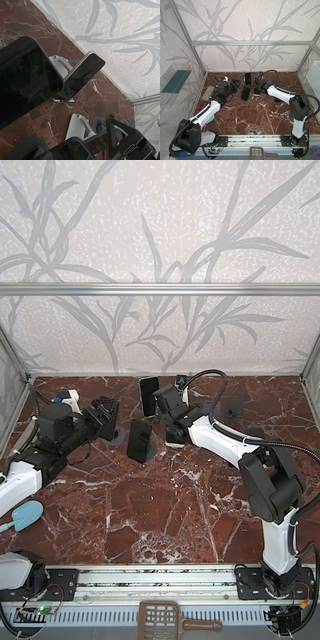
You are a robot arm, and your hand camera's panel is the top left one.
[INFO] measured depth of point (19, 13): 355 mm.
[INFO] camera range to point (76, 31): 495 mm.
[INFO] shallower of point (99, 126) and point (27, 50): Point (27, 50).
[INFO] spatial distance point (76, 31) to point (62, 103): 263 mm.
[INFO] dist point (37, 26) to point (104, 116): 372 mm.
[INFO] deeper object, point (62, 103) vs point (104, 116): Point (104, 116).
